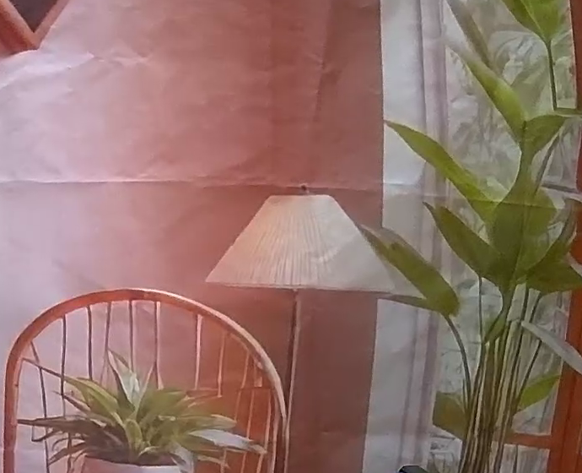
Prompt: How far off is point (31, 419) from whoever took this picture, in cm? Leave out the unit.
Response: 82.4

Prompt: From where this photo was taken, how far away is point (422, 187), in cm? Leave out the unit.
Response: 80.5

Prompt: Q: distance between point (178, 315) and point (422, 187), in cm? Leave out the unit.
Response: 35.9

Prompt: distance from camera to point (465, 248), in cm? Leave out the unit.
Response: 81.2

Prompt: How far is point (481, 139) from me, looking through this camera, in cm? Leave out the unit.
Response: 80.0

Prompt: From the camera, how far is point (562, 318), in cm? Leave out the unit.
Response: 82.0

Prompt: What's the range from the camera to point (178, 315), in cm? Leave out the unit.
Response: 81.4

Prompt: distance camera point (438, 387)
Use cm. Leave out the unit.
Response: 83.1

